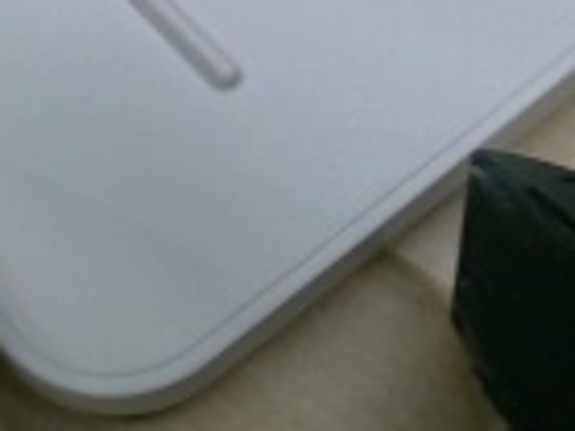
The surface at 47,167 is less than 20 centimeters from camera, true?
Yep.

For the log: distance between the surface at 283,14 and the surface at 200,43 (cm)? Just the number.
1.0

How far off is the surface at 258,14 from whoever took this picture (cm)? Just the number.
10.3

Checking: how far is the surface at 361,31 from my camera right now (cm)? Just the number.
10.4

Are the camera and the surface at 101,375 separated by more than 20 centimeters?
Nope.

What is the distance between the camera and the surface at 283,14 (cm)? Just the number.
10.4

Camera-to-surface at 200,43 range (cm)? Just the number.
10.0

